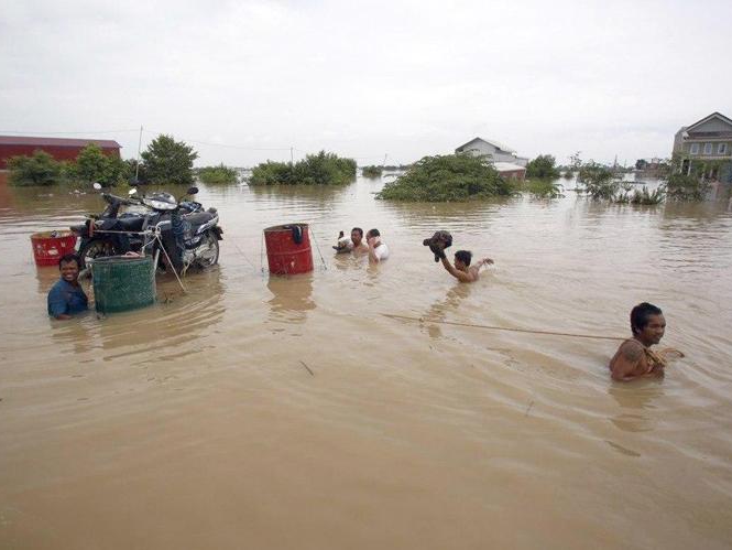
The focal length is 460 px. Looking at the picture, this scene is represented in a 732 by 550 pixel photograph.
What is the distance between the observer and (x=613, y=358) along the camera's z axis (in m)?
3.78

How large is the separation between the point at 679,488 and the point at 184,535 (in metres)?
2.49

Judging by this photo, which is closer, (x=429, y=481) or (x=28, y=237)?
(x=429, y=481)

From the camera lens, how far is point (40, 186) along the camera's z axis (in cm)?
3253

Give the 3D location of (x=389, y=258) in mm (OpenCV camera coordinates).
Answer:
(443, -315, 8820)

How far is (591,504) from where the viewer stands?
2301 millimetres

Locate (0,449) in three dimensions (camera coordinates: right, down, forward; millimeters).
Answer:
(-2141, 1019, 2718)

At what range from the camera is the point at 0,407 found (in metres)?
3.19

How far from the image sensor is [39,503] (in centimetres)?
227

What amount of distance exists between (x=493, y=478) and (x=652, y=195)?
76.3ft

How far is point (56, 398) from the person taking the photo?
131 inches

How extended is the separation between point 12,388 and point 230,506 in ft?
7.61

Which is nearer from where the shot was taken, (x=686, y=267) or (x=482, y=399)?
(x=482, y=399)

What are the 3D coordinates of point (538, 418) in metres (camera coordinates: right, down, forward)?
(1.16, 0.96, 3.11)

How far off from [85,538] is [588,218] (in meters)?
17.1

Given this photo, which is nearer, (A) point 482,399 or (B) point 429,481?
(B) point 429,481

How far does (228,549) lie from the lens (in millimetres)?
2022

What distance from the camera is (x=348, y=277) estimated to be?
731cm

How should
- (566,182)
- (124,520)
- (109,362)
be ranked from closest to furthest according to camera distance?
(124,520) < (109,362) < (566,182)

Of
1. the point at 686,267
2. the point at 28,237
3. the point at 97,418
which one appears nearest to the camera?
the point at 97,418

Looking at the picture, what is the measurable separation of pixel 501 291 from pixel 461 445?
402 centimetres

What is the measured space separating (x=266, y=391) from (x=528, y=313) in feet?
11.1

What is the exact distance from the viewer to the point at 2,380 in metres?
3.59
